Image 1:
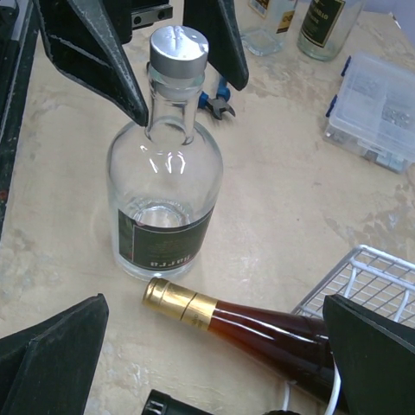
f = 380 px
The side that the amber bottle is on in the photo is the right.
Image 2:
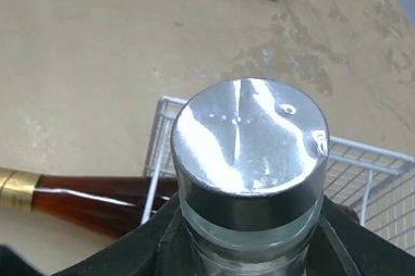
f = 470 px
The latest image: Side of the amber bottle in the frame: left.
